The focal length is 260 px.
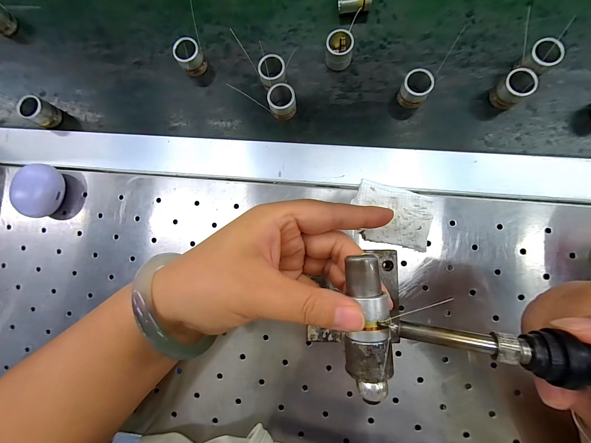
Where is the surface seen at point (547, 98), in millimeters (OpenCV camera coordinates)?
(227, -111, 231)

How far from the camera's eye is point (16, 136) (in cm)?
26.7

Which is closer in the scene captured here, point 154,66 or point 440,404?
point 440,404

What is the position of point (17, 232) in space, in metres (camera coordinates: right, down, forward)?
(-0.284, 0.011, 0.262)

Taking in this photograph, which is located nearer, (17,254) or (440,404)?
(440,404)

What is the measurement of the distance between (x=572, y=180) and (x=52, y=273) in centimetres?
48.8

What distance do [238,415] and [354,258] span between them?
201 mm

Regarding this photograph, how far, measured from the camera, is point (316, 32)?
0.849 ft

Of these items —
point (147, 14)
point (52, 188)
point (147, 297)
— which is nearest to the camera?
point (147, 297)

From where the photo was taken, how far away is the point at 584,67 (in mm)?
233

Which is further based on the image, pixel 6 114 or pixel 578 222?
pixel 6 114

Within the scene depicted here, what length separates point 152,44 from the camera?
271mm

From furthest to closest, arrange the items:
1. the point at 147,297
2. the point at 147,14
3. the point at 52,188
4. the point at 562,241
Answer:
the point at 147,14
the point at 52,188
the point at 562,241
the point at 147,297

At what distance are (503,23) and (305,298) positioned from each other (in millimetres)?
317

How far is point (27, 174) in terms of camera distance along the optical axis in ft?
0.802

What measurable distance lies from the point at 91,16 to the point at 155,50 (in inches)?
3.49

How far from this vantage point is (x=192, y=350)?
0.165 metres

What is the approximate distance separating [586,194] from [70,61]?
0.515m

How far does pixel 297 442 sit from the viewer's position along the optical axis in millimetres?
231

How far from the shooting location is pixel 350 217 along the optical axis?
16.7 centimetres

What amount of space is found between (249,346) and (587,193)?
32.0 cm

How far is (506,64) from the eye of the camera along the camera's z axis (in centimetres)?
23.7

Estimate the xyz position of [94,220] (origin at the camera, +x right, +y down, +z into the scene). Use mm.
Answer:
(-211, -1, 269)
